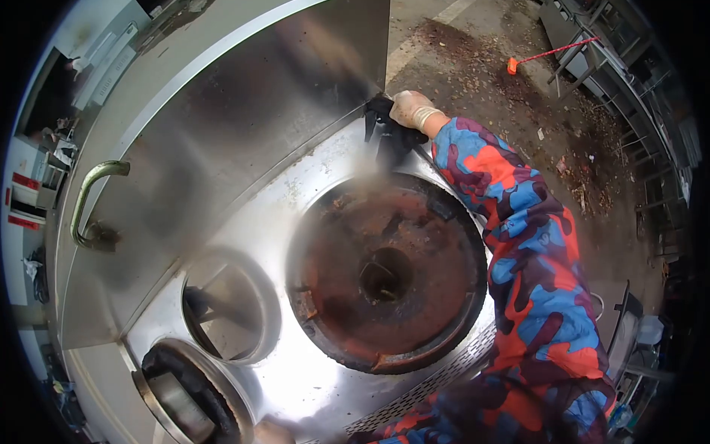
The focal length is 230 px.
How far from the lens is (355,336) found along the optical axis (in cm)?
42.4

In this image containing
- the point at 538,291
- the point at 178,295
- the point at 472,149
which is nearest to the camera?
the point at 538,291

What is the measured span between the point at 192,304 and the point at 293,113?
0.577 meters

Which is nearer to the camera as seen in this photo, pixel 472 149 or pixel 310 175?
pixel 472 149

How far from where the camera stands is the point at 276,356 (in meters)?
0.458

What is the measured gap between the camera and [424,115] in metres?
0.341

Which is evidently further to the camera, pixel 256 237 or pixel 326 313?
pixel 256 237

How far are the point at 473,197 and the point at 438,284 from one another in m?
0.245

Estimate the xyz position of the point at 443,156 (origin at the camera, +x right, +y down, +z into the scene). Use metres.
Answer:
(0.132, -0.097, 0.317)

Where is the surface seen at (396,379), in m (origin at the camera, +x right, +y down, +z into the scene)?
(0.094, 0.359, 0.431)

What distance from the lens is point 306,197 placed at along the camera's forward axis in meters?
0.516

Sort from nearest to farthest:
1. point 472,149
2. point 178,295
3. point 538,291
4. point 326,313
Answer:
point 538,291 < point 472,149 < point 326,313 < point 178,295

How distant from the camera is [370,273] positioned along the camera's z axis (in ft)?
3.450

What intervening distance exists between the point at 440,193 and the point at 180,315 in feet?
2.395

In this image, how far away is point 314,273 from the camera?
0.431 m

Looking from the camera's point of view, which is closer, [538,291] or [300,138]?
[538,291]

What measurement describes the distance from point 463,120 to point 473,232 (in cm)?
21.3

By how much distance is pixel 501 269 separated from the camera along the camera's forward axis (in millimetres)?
217

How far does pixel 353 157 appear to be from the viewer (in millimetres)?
534

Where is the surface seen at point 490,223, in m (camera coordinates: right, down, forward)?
(0.185, 0.003, 0.275)

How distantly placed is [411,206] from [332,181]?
0.640 ft

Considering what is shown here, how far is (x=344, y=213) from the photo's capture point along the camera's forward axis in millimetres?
415

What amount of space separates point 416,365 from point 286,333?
29.1 centimetres
